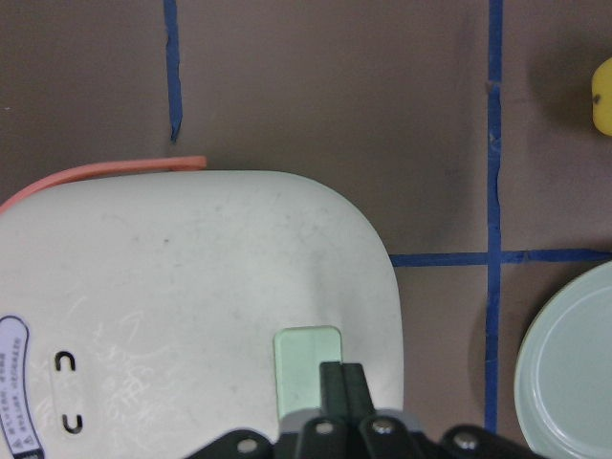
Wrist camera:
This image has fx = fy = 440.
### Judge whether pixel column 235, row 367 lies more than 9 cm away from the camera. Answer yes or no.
Yes

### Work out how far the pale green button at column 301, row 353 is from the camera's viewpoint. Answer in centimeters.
Roughly 17 cm.

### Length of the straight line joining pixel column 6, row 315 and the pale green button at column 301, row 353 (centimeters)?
About 12 cm apart.

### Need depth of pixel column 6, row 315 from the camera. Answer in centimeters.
About 17 cm from the camera.

